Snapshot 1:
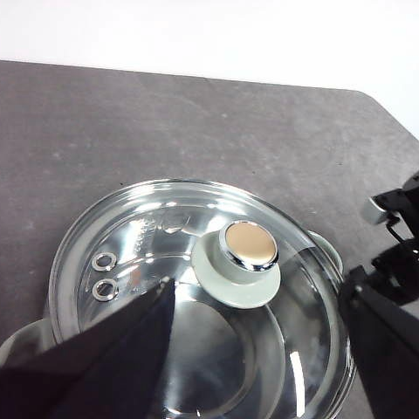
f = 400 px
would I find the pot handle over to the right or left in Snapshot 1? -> Left.
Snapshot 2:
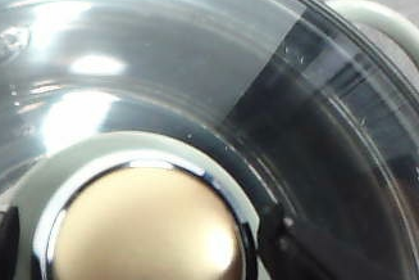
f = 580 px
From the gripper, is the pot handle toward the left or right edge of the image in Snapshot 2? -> Right.
